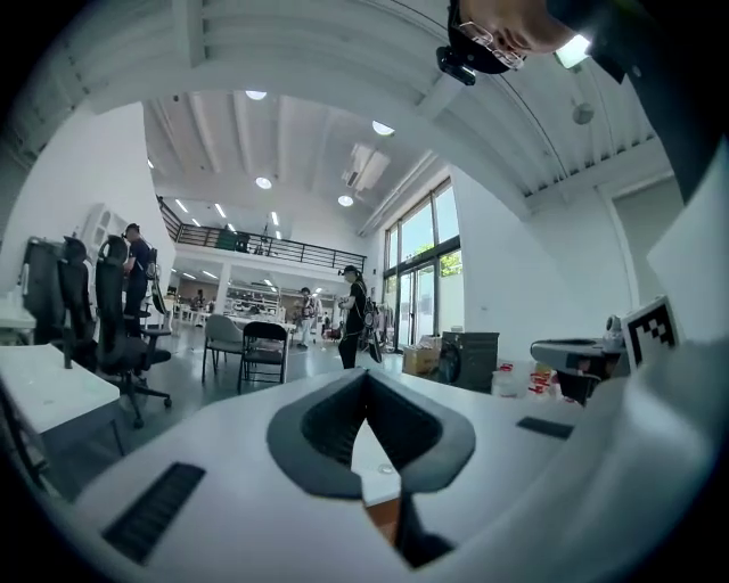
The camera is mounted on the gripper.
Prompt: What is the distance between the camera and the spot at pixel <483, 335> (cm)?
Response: Around 164.6 cm

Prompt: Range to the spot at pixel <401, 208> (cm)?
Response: Around 503.4 cm

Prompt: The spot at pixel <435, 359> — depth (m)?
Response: Around 2.694 m

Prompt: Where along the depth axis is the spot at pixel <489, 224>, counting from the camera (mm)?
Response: Around 2311 mm

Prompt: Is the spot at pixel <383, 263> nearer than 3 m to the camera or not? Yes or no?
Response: No

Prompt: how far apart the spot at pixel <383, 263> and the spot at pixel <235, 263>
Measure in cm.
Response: Around 507.0 cm

